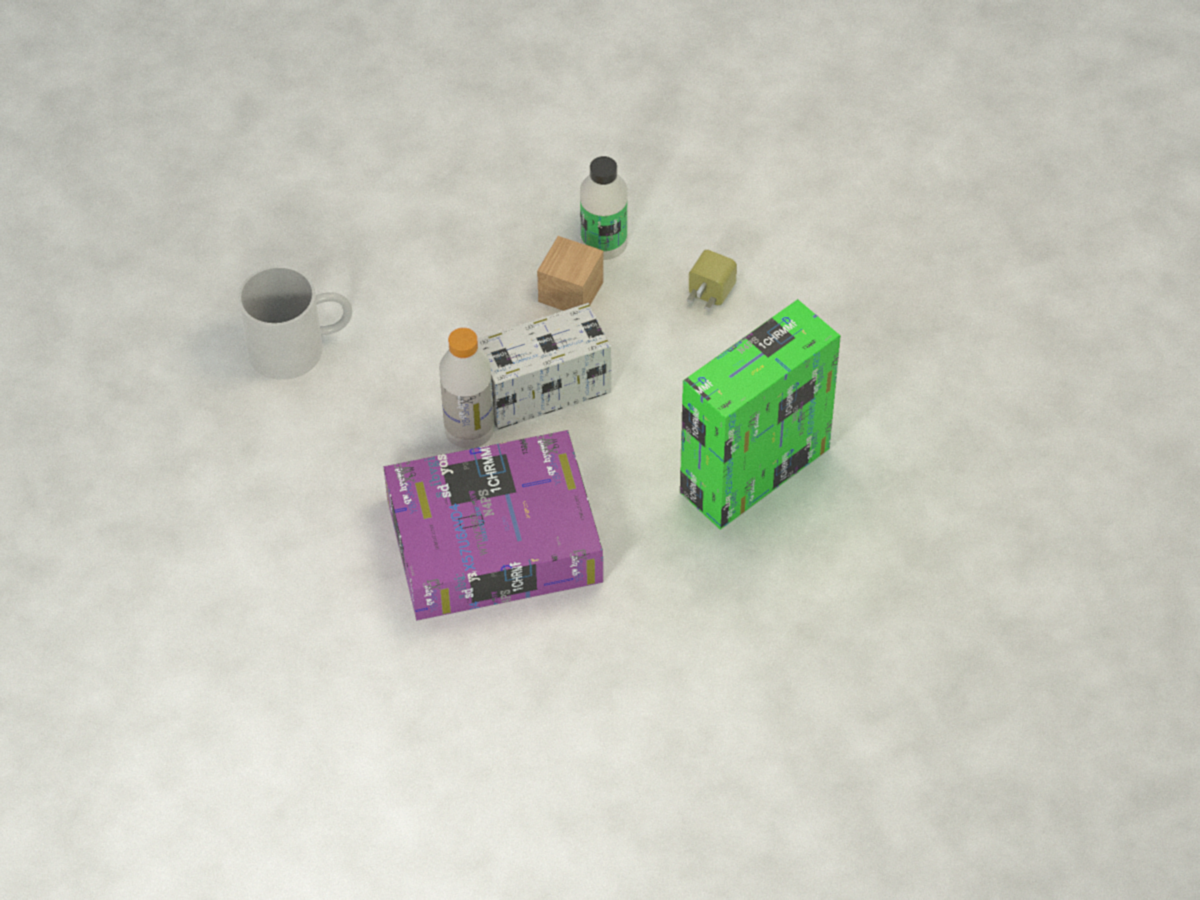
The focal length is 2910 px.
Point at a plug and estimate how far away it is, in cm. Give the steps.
Location: (712, 278)
Opposite edges: (703, 299), (721, 255)
Span in pixels = sqrt((721 - 703)^2 + (299 - 255)^2) = 48 px
Actual span: about 5.2 cm
Distance from the camera = focal length * actual span / span in pixels = 2910 * 5.2 / 48 = 315.2 cm
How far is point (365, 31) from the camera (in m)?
3.42
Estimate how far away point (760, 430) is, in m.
2.92
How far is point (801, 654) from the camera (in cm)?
291.4
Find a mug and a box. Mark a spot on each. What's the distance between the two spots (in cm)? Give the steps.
Mug: pixel (285, 321), depth: about 316.2 cm
Box: pixel (493, 525), depth: about 293.6 cm
Gap in the image plane: about 31.8 cm
Depth gap = 316.2 - 293.6 = 22.6 cm
Straight-line distance = sqrt(gap in the image plane^2 + depth gap^2) = sqrt(31.8^2 + 22.6^2) = 39.0 cm
